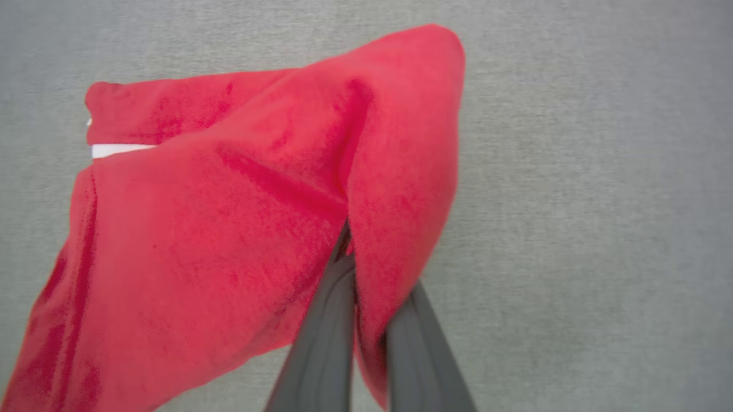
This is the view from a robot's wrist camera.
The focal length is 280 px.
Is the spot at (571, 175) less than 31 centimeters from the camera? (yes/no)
yes
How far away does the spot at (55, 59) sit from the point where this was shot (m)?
around 0.199 meters
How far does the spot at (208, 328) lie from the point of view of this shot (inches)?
around 6.1 inches
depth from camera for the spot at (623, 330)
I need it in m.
around 0.148 meters
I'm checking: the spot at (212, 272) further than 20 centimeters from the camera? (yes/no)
no
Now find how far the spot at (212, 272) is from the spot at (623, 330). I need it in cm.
around 23.1 centimeters
